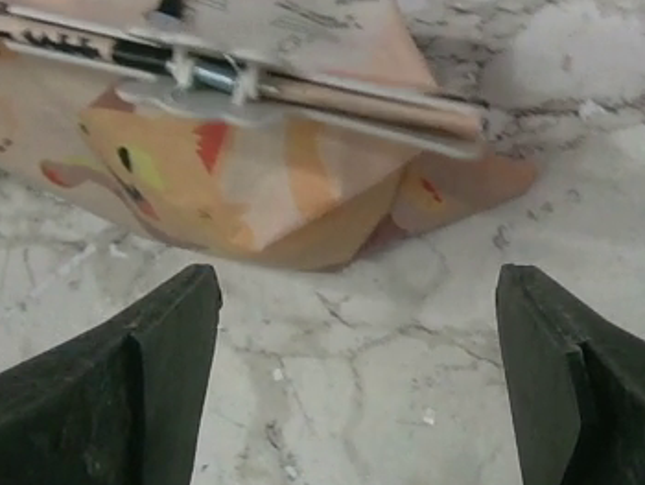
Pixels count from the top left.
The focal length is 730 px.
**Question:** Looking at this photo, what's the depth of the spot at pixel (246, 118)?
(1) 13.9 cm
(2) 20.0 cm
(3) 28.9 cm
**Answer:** 2

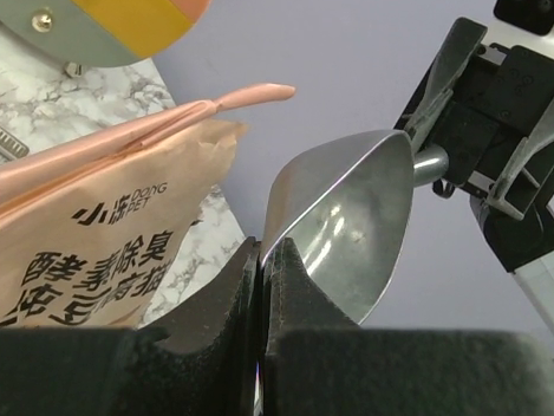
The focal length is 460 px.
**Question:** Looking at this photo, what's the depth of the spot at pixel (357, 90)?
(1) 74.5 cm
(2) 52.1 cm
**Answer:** 1

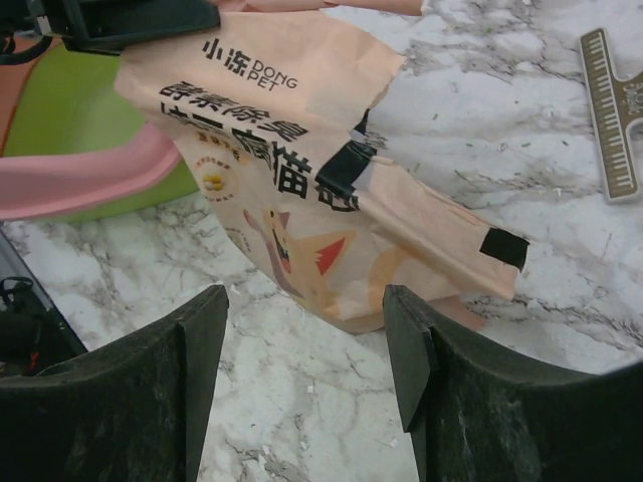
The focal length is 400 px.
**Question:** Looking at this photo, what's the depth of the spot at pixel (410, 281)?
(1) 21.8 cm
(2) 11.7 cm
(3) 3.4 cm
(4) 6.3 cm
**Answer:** 1

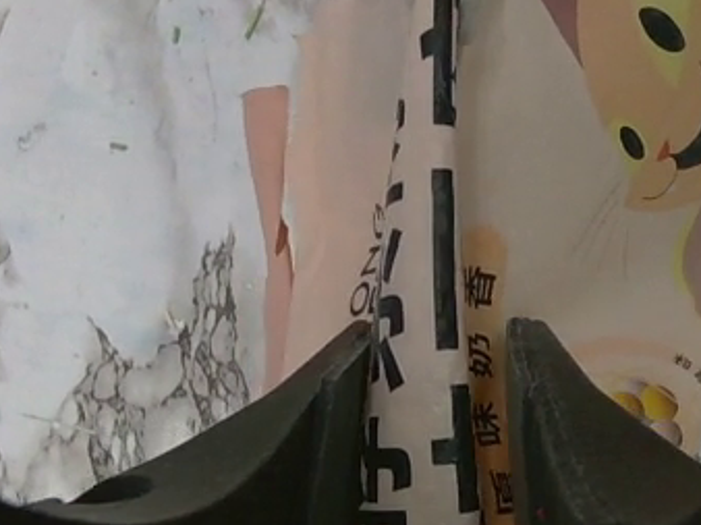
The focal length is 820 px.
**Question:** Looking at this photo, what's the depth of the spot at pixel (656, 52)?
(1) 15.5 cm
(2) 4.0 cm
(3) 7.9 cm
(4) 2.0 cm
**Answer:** 1

